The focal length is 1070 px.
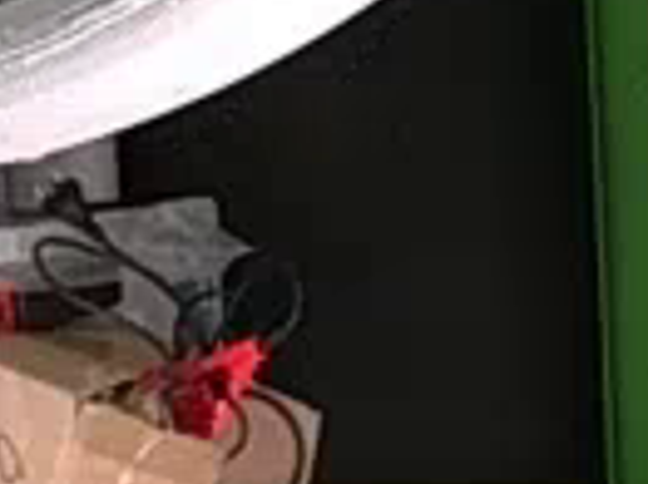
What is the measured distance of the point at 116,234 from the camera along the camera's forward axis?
3.423ft

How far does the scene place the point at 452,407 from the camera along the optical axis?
4.163 feet

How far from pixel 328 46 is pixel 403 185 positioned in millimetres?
186

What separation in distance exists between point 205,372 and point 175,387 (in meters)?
0.039

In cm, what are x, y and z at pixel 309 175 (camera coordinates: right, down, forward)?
(-1.6, -8.2, 127.1)

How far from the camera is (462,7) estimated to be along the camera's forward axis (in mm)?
1225

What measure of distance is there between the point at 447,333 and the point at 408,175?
190 mm

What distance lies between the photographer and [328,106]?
1.261m

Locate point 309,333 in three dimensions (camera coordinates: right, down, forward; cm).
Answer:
(-1.6, 10.6, 129.0)

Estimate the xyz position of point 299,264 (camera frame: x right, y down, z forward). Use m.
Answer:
(-0.028, 0.024, 1.282)

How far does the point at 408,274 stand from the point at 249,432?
1.570ft

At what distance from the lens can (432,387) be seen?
4.168 ft

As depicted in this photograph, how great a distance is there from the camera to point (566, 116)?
3.976 feet

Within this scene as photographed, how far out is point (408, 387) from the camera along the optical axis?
4.187ft

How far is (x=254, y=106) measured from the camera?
4.186 ft

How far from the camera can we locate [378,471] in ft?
4.251

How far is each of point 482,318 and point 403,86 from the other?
11.25 inches

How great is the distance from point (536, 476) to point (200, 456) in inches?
26.13
